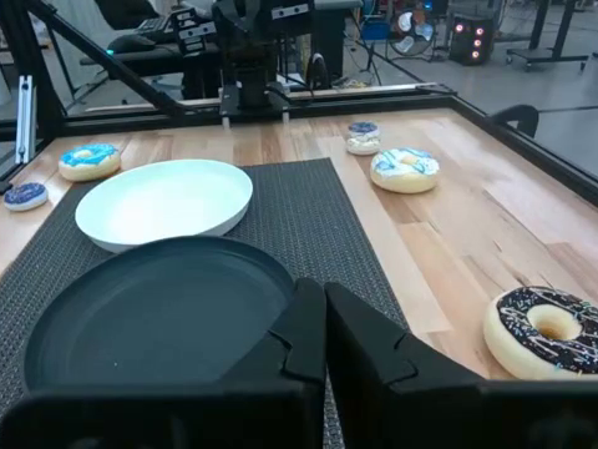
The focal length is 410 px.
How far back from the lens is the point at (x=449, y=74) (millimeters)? about 3791 mm
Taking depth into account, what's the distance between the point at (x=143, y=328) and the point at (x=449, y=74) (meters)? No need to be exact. about 4.07 m
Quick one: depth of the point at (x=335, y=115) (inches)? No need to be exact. about 29 in
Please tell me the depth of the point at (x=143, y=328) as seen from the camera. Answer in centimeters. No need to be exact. about 31 cm
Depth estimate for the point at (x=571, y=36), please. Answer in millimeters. about 4061 mm
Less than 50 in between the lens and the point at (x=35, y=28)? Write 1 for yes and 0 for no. 1
